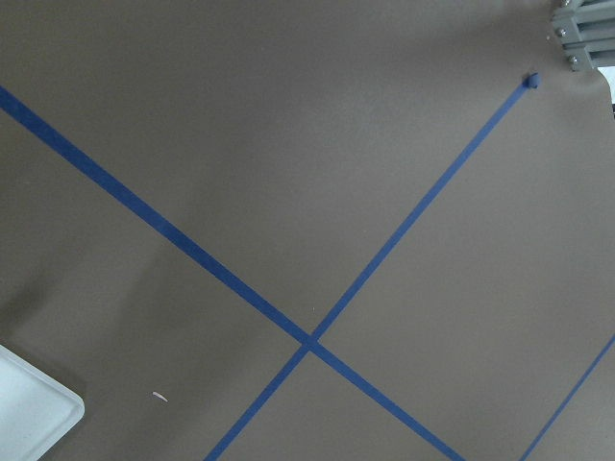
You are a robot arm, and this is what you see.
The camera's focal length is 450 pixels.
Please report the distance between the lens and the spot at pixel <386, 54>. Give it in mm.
357 mm.
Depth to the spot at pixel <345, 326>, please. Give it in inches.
16.0 in.
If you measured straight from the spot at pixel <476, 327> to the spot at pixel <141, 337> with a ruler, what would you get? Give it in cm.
34.2 cm.
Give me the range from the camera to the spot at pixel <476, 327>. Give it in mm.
484 mm.
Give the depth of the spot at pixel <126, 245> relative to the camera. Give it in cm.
30.7 cm.
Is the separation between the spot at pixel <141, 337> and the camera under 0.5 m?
Yes.
